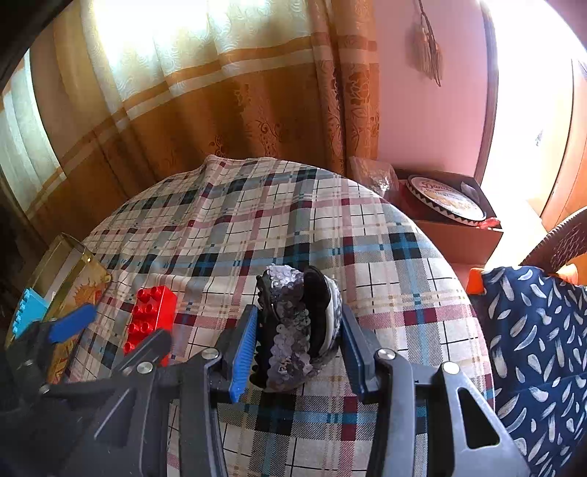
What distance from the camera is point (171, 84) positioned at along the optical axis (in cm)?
35.5

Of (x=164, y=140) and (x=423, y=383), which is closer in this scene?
(x=423, y=383)

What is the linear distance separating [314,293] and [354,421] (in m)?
0.07

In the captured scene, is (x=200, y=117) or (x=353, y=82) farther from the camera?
(x=200, y=117)

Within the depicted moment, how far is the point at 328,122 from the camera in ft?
1.41

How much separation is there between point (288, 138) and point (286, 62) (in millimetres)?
205

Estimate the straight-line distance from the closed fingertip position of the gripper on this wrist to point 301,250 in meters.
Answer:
0.06

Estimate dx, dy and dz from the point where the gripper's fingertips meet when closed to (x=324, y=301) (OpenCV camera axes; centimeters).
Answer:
(1.2, -1.5, -2.9)

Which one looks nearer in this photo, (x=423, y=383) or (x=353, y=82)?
(x=423, y=383)

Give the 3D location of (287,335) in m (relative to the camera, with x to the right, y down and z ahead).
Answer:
(-0.004, 0.039, 0.102)

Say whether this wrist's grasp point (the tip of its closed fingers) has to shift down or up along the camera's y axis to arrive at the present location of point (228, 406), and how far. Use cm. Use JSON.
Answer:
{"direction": "down", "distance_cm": 5.3}

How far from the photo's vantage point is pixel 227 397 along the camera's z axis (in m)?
0.06

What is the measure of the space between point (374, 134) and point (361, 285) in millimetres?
499

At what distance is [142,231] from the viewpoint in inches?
9.73

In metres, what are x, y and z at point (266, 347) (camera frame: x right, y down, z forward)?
(-0.014, 0.044, 0.099)

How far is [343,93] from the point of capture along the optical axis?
377mm

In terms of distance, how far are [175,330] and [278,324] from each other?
96 mm

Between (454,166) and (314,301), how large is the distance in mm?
847

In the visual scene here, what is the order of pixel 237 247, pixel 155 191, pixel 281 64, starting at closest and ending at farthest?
pixel 237 247
pixel 155 191
pixel 281 64

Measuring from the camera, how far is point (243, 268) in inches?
6.83

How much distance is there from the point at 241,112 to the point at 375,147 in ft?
1.14

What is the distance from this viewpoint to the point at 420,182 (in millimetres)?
574

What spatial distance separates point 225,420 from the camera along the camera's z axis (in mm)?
100

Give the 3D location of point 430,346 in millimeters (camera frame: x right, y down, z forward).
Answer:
(73, 51, 99)

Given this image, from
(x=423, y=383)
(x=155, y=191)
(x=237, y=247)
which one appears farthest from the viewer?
(x=155, y=191)

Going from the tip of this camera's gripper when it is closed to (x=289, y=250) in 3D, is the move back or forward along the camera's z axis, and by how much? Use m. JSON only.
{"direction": "forward", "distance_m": 0.042}

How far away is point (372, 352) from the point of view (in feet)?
0.25
